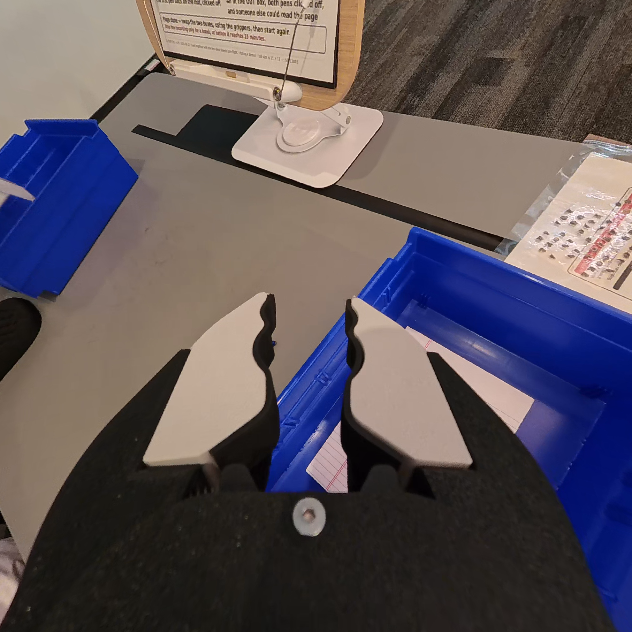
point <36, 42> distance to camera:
1910 millimeters
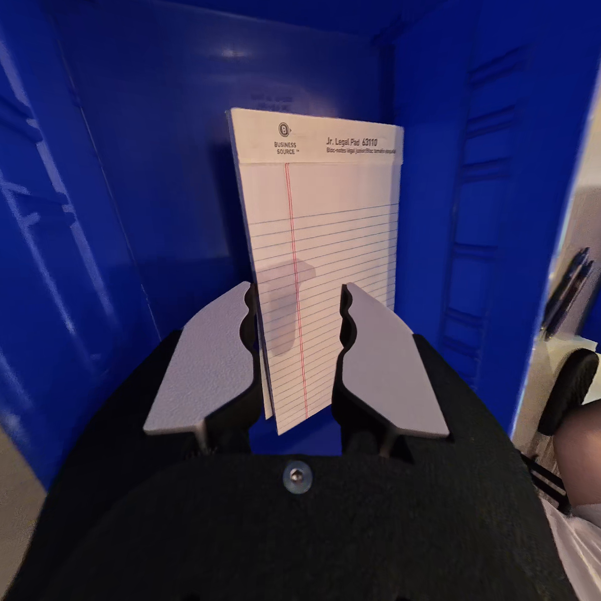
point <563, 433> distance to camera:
492 millimeters
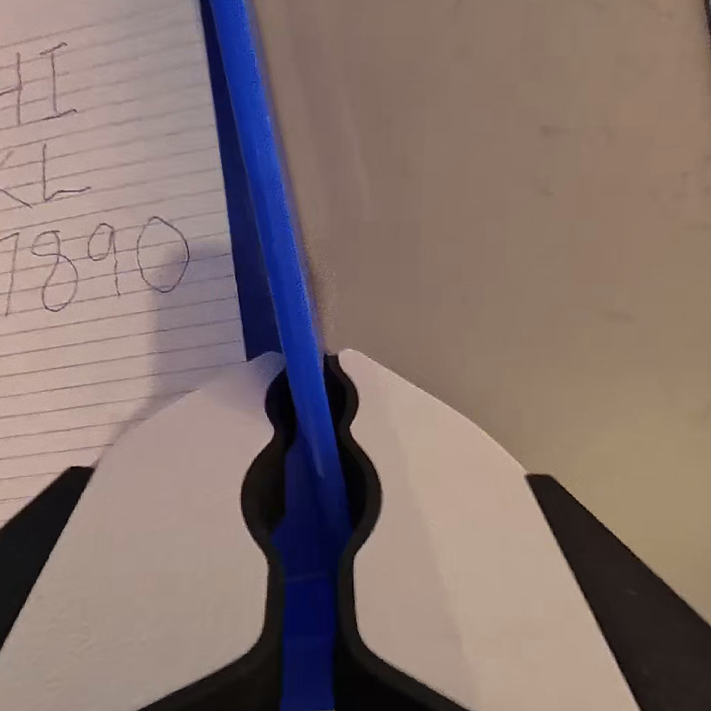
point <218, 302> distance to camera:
205 millimeters
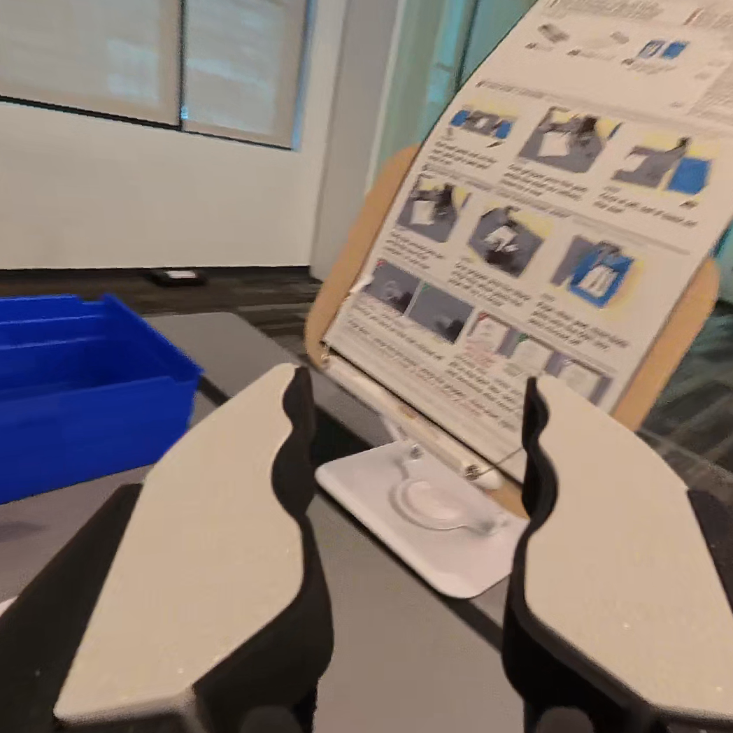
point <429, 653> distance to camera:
421 millimeters
